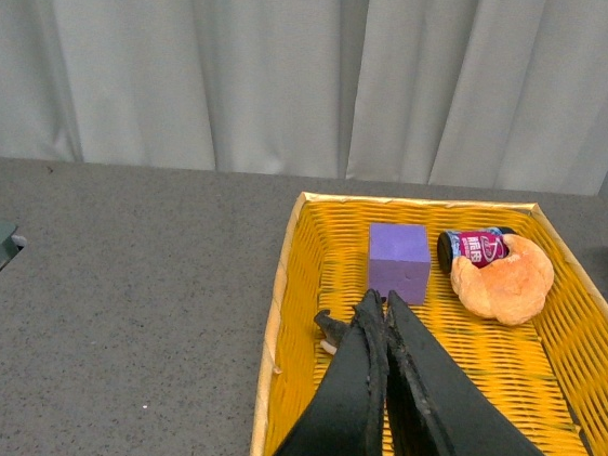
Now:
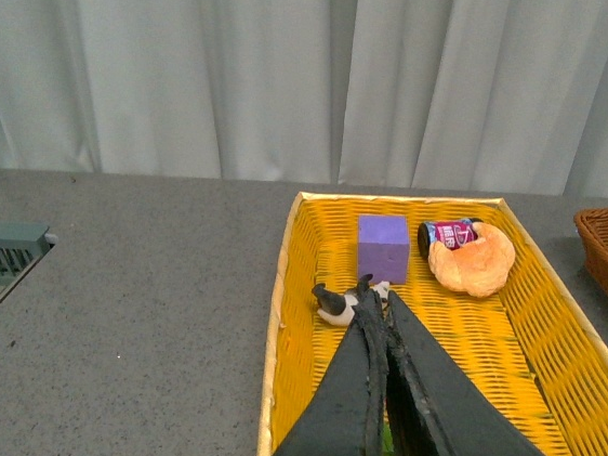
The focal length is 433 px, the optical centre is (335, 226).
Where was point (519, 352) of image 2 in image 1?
[559, 396]
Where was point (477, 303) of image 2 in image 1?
[507, 331]
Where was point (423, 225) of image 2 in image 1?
[445, 235]
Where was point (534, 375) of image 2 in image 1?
[579, 428]
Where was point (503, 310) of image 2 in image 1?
[538, 340]
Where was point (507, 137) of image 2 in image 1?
[540, 129]
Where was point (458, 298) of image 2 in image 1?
[484, 324]
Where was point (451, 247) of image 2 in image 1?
[478, 263]
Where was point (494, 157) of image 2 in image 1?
[523, 152]
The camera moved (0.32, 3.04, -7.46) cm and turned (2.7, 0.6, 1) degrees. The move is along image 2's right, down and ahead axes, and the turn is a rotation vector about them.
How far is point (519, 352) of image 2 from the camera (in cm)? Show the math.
In image 1: (559, 396)
Lens distortion: small
Without the rotation = (559, 396) rotated by (-2.7, -0.6, -1) degrees = (561, 415)
Disparity in y = 415 − 352 = 63 px
Pixels from centre = 415 − 226 = 189 px
Depth = (focal length × move down − pixels from centre × move ahead) ÷ disparity = (433 × 3.04 − 189 × (-7.46)) ÷ 63 = (1316.32 − (-1409.94)) ÷ 63 = 2726.26 ÷ 63 = 43.3 cm
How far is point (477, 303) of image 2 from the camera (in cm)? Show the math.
In image 1: (507, 331)
Lens distortion: small
Without the rotation = (507, 331) rotated by (-2.7, -0.6, -1) degrees = (506, 349)
Disparity in y = 349 − 303 = 46 px
Pixels from centre = 349 − 226 = 123 px
Depth = (focal length × move down − pixels from centre × move ahead) ÷ disparity = (433 × 3.04 − 123 × (-7.46)) ÷ 46 = (1316.32 − (-917.58)) ÷ 46 = 2233.9 ÷ 46 = 48.6 cm
